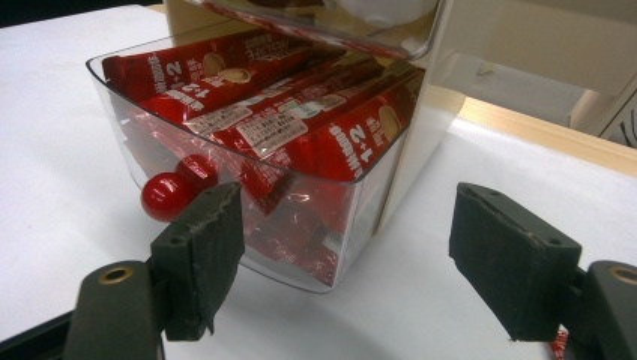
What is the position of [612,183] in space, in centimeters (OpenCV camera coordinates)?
(21.3, 0.3, 23.4)

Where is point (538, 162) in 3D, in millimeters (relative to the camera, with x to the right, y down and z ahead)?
(167, -13, 246)

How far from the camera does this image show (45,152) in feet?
0.686

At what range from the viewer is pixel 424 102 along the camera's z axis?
0.111m

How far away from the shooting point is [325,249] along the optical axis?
12.3 cm

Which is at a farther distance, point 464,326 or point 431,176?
point 431,176

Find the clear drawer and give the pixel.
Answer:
[331, 203]

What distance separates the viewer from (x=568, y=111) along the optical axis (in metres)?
1.746

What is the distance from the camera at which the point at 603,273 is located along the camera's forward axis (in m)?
0.061

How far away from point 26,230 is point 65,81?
6.63 inches

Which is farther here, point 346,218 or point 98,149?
point 98,149

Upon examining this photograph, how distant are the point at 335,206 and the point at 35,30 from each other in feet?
1.415

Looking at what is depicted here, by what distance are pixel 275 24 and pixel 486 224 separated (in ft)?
0.301

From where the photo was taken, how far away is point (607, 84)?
46.43 inches

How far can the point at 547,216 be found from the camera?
0.203m

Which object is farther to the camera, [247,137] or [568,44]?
[568,44]

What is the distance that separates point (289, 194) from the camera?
10.2 cm

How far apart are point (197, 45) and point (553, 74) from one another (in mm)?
1528
